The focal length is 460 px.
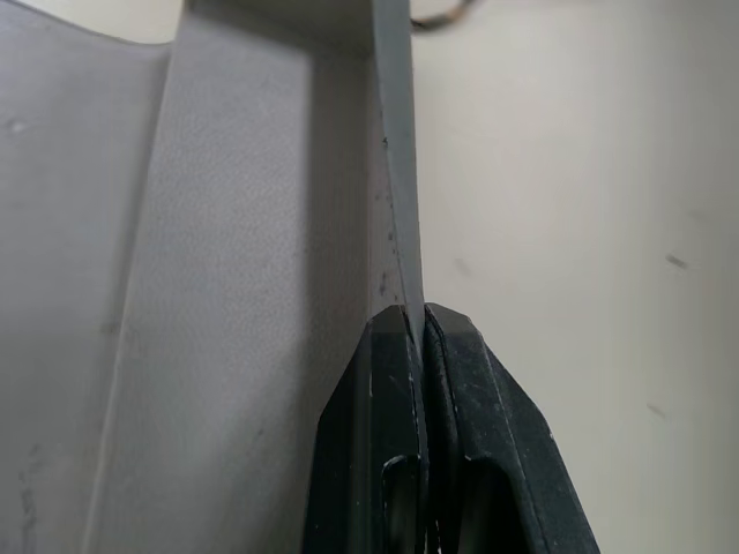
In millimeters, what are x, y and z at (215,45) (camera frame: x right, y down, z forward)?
(-44, -67, 128)

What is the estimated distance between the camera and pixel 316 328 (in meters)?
0.103

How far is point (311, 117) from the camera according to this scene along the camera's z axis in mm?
125

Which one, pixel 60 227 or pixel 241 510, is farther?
pixel 60 227

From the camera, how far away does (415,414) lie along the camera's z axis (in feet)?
0.207

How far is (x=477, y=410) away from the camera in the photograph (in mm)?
64

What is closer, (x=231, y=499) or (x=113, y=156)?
(x=231, y=499)

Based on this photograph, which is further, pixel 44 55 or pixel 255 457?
pixel 44 55

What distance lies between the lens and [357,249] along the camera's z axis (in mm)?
113

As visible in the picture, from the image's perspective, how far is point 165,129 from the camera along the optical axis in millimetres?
118

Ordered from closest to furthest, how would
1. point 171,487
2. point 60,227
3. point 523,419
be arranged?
point 523,419
point 171,487
point 60,227

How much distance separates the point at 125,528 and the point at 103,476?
0.011 metres

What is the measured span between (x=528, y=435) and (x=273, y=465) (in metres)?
0.052

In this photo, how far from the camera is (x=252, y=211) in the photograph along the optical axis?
11.2 centimetres

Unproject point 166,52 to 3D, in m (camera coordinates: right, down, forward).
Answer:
(-0.060, -0.067, 0.133)

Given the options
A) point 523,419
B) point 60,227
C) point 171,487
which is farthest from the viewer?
point 60,227

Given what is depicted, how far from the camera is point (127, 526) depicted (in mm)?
84

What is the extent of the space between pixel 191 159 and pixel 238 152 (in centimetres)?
1.2

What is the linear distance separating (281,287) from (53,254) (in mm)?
58

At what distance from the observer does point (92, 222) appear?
113 mm

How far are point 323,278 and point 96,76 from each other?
0.093 m

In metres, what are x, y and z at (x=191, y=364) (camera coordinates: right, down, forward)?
(-0.038, 0.018, 0.096)

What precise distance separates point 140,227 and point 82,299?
2.1 centimetres
